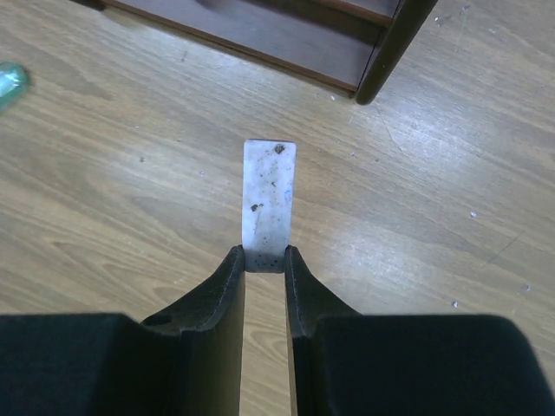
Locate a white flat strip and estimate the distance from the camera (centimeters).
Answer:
[268, 204], 13.6 centimeters

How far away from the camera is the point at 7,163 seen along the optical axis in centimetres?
26.2

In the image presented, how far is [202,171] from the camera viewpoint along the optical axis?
24.3cm

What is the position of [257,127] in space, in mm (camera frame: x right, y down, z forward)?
(-15, -55, 229)

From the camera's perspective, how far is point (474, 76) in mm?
204

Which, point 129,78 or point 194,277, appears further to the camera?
point 194,277

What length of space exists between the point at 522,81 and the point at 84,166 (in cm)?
30.0

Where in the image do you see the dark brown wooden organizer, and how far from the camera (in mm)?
(260,33), 171 mm

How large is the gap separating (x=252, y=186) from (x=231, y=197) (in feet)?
0.374

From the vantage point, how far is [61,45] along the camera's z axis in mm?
231

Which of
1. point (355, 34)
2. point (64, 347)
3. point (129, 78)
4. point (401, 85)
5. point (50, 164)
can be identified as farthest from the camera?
point (50, 164)

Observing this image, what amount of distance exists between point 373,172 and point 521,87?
0.099 meters

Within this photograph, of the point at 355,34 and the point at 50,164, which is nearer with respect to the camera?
the point at 355,34

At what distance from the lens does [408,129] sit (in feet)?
0.713

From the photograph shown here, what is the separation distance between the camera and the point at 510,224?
0.226 metres

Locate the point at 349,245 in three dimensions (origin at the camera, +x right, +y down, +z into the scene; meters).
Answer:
(0.050, 0.026, 0.244)

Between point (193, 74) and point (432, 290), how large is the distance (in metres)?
0.225

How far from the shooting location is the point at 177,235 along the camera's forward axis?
0.260 m

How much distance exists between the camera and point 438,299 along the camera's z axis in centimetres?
24.7
